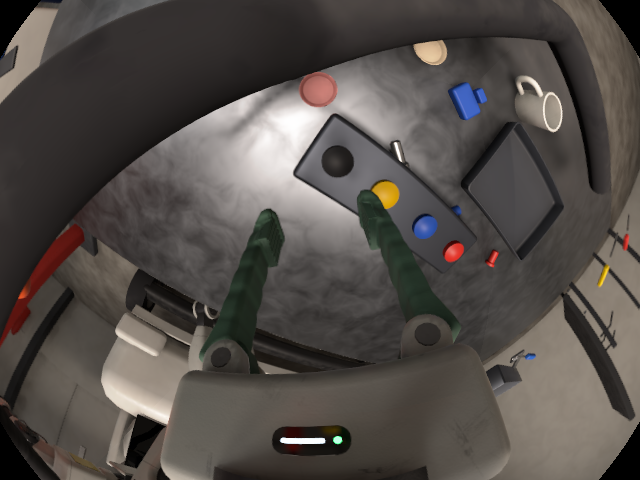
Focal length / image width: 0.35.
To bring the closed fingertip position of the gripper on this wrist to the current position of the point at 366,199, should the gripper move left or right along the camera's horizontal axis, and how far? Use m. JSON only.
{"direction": "right", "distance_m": 0.034}

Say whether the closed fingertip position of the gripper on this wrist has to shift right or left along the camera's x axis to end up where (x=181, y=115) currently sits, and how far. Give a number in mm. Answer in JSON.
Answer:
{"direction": "left", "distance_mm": 57}

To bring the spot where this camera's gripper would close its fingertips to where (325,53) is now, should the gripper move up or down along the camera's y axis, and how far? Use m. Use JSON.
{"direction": "up", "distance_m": 0.096}

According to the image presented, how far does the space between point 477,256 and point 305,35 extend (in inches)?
19.49

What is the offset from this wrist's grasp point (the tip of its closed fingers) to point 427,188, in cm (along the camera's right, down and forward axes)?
(13.9, -4.9, 8.2)

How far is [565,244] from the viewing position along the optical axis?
0.394 meters

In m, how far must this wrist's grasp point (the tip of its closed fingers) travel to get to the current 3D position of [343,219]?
0.177

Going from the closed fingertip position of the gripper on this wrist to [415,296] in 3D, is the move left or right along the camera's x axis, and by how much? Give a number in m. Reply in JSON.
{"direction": "right", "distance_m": 0.039}

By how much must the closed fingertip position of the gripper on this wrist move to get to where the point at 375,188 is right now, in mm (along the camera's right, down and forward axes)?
(65, -43, 72)

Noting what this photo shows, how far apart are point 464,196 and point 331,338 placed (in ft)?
1.474

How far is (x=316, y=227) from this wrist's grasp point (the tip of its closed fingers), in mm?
180

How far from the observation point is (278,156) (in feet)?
0.958

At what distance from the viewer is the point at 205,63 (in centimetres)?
5.8

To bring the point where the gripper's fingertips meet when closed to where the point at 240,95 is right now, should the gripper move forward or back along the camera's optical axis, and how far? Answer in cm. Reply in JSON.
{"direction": "back", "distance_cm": 8.2}

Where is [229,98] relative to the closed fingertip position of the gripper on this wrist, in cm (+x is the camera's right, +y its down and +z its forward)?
(-4.4, -5.3, -8.8)

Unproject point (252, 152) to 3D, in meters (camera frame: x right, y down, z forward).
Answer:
(-0.095, -0.124, 0.287)

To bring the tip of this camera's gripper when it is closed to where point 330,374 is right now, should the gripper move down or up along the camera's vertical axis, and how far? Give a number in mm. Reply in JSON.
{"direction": "down", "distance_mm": 54}

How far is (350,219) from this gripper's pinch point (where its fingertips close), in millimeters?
180

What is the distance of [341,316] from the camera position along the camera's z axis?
482 mm

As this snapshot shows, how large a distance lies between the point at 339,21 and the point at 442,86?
239mm
